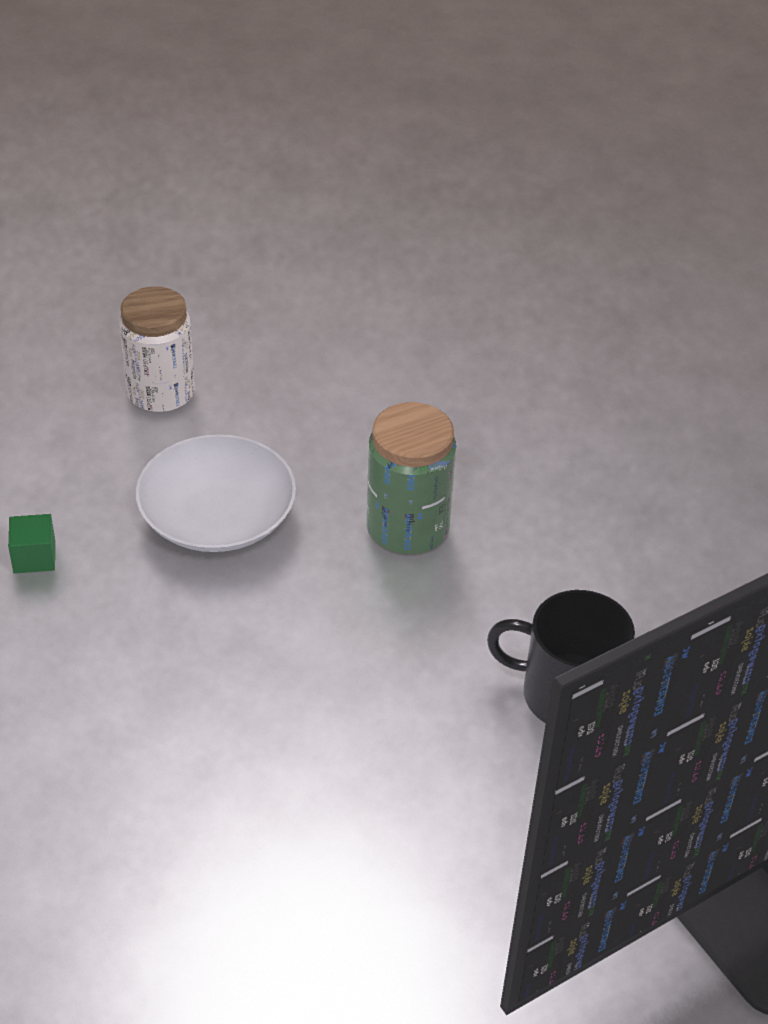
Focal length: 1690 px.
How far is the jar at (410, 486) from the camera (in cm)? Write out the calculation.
Actual size ≈ 14.3 cm
Edge pixels: (408, 553), (413, 402)
Size in pixels = √((413 - 408)² + (553 - 402)²) = 151 px
Depth = focal length × actual size / size in pixels = 1690 × 14.3 / 151 = 160.0 cm
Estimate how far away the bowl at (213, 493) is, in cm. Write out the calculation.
Actual size ≈ 14.8 cm
Edge pixels: (136, 493), (294, 493)
Size in pixels = 294 - 136 = 158 px
Depth = focal length × actual size / size in pixels = 1690 × 14.8 / 158 = 158.3 cm
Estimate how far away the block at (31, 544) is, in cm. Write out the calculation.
Actual size ≈ 5.1 cm
Edge pixels: (29, 515), (33, 571)
Size in pixels = √((33 - 29)² + (571 - 515)²) = 56 px
Depth = focal length × actual size / size in pixels = 1690 × 5.1 / 56 = 153.9 cm
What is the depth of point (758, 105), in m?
2.135
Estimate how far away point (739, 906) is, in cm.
131.7
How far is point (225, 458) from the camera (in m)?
1.638
